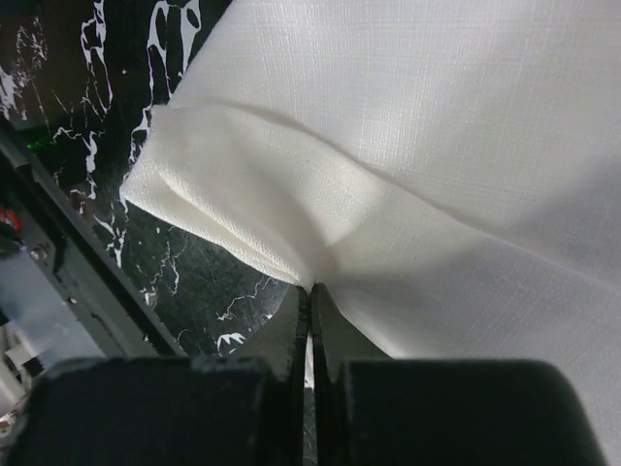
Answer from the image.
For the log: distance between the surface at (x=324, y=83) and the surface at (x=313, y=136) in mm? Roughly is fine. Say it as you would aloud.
sixteen millimetres
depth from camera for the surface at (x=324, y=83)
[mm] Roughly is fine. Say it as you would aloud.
one hundred twelve millimetres
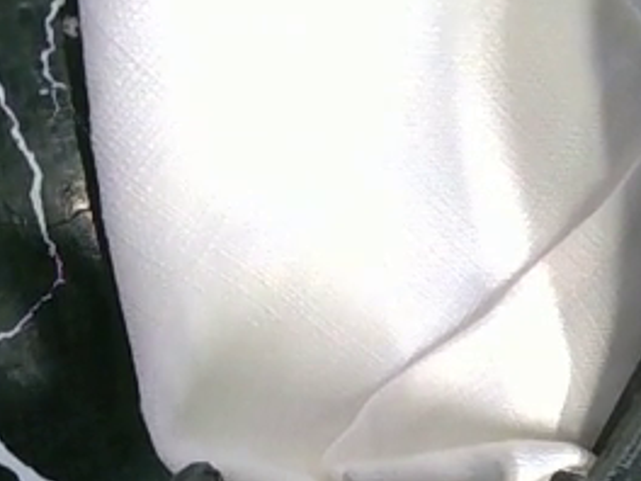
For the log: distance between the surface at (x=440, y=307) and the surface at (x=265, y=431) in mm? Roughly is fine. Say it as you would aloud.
forty millimetres
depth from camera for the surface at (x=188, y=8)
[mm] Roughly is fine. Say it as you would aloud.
one hundred fifty-four millimetres
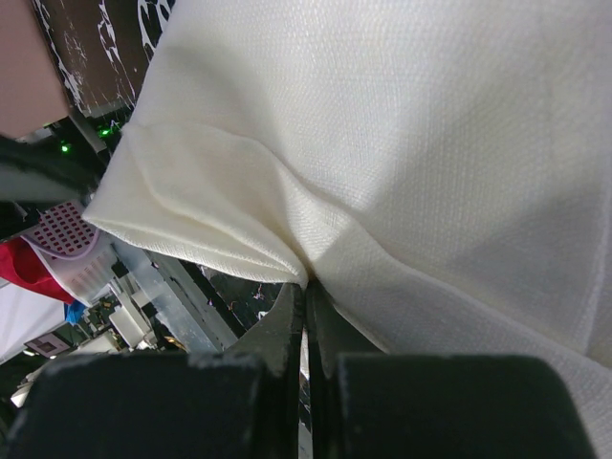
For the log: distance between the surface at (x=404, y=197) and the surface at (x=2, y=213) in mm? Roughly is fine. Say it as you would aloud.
three hundred seventy-one millimetres
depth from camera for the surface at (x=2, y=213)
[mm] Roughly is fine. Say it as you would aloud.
three hundred nineteen millimetres
